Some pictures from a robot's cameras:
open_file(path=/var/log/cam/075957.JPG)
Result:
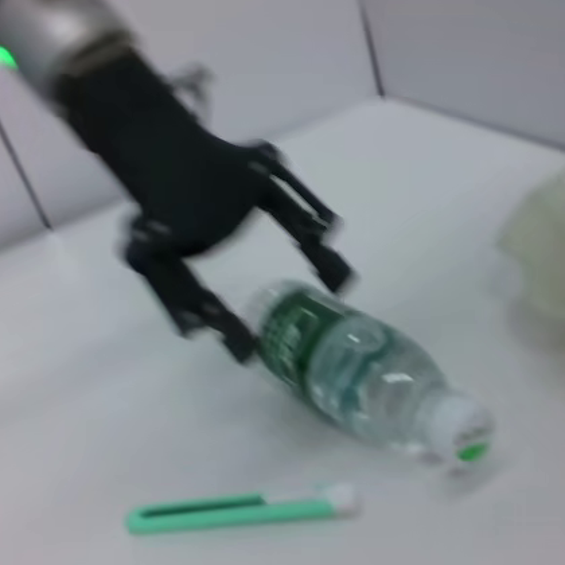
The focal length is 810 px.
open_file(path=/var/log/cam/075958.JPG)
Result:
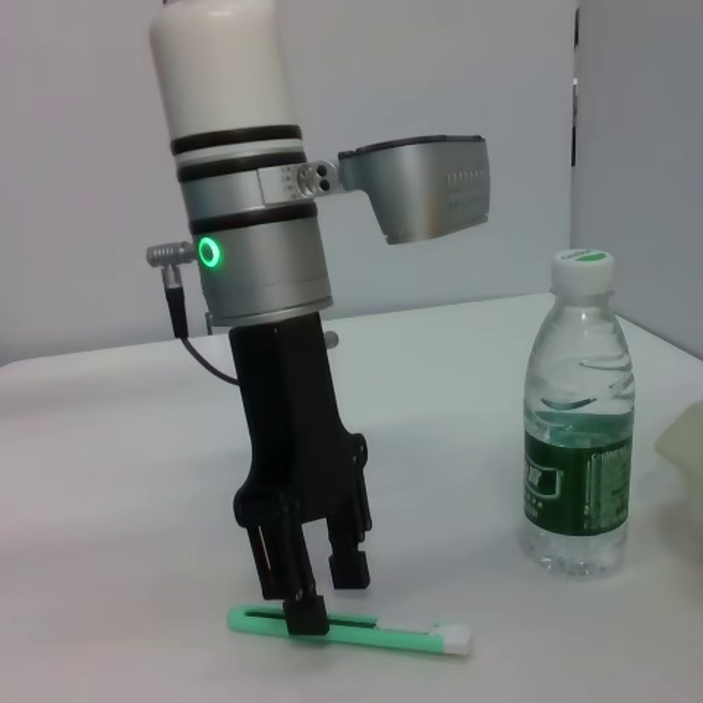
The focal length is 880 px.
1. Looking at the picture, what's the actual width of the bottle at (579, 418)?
about 5.8 cm
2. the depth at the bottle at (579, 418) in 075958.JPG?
about 46.4 cm
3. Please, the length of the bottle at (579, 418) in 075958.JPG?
about 18.0 cm
